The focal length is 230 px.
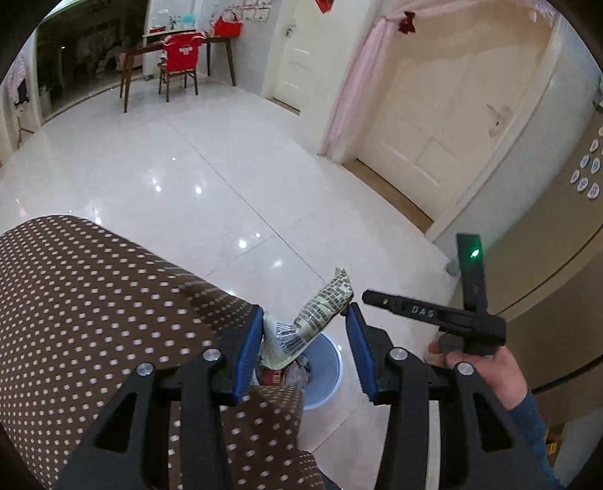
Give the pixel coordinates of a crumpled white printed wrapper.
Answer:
[307,322]

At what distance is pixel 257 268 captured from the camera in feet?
3.35

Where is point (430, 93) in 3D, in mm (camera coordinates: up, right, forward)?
(1062, 839, 1104)

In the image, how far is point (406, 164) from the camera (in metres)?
1.56

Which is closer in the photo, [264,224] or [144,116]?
[264,224]

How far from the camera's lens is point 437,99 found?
3.604 ft

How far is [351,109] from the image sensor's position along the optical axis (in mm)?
1341

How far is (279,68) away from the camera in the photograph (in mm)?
2033

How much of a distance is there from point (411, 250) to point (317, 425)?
112.9 cm

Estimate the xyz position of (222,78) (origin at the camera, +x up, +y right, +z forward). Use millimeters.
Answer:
(2537, -1207, 2530)

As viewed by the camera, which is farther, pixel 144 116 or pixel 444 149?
pixel 144 116

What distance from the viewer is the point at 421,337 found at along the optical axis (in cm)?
101.0

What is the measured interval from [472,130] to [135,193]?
2.13 m

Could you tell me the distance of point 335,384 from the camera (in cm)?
57.4

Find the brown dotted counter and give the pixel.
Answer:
[94, 302]

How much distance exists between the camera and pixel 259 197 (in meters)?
1.28

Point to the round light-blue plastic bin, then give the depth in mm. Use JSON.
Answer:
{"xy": [329, 363], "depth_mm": 626}

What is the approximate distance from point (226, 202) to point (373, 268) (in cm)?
86.7

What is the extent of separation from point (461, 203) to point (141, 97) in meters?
3.65
